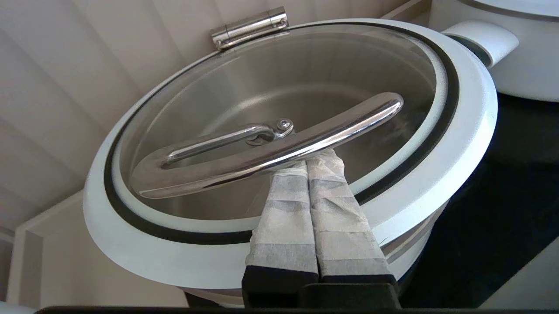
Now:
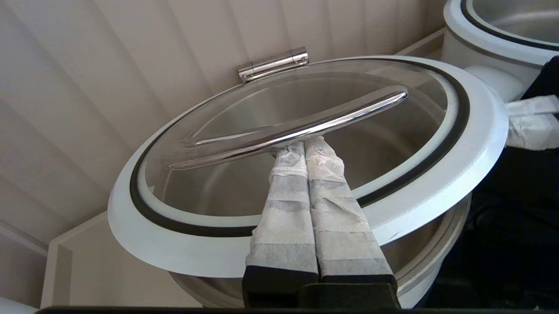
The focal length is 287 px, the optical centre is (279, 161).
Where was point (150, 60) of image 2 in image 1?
[111, 24]
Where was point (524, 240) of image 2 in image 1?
[513, 204]
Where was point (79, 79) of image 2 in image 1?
[28, 46]
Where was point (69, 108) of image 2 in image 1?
[20, 80]
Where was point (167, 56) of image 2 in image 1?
[130, 20]
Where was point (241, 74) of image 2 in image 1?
[215, 39]
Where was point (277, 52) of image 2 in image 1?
[254, 15]
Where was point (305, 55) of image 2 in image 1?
[284, 15]
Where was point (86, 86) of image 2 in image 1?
[37, 54]
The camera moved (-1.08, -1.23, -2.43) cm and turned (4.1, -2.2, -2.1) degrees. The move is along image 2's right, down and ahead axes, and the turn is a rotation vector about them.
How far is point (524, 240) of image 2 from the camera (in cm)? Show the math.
Match in image 1: (513, 204)
Lens distortion: small
With the camera's turn undone = (513, 204) rotated by (-4.1, 2.2, 2.1) degrees = (533, 236)
Parallax in x = 533 − 524 = 9 px, too small to triangulate
Estimated depth ≈ 32.4 cm
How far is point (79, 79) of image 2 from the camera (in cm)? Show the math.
Match in image 1: (28, 46)
Lens distortion: small
With the camera's turn undone = (28, 46) rotated by (-4.1, 2.2, 2.1) degrees = (57, 64)
Parallax in x = 57 − 79 = -22 px
Pixels from centre = 57 − 279 = -222 px
Depth = (focal length × move right − pixels from centre × move ahead) ÷ parallax = (287 × (-1.08) − (-222) × (-2.43)) ÷ (-22) = (-309.96 − 539.46) ÷ (-22) = -849.42 ÷ (-22) = 38.6 cm
